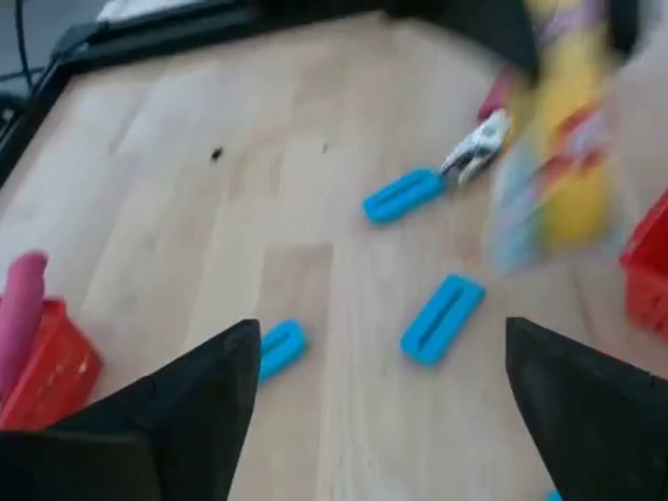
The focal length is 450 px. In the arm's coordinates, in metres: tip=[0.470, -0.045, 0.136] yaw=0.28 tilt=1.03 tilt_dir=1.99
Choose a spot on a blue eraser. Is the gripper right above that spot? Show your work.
Blue eraser: pixel (432, 334)
Spot straight below the gripper: (423, 466)
Error right in the picture ≈ 0.011 m
Error up in the picture ≈ 0.061 m
Picture right, in the arm's axes = (cos(yaw), sin(yaw)) = (cos(0.28), sin(0.28)) = (0.961, 0.276)
Picture up, in the arm's axes = (-sin(yaw), cos(yaw)) = (-0.276, 0.961)
Move = error right × picture right + error up × picture up = 0.011 × (0.961, 0.276) + 0.061 × (-0.276, 0.961) = (-0.006, 0.062) m
New position = tip + move = (0.470, -0.045) + (-0.006, 0.062) = (0.464, 0.017) m
Length of the move = √((-0.006)² + 0.062²) = 0.062 m
Lined up (within 0.02 m)? 0.062 ≥ 0.02, so no
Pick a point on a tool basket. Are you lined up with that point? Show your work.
Tool basket: pixel (53, 387)
Spot straight below the gripper: (423, 466)
Error right in the picture ≈ -0.197 m
Error up in the picture ≈ 0.042 m
Picture right, in the arm's axes = (cos(yaw), sin(yaw)) = (cos(0.28), sin(0.28)) = (0.961, 0.276)
Picture up, in the arm's axes = (-sin(yaw), cos(yaw)) = (-0.276, 0.961)
Move = error right × picture right + error up × picture up = -0.197 × (0.961, 0.276) + 0.042 × (-0.276, 0.961) = (-0.201, -0.014) m
New position = tip + move = (0.470, -0.045) + (-0.201, -0.014) = (0.269, -0.059) m
Length of the move = √((-0.201)² + (-0.014)²) = 0.201 m
Lined up (within 0.02 m)? 0.201 ≥ 0.02, so no
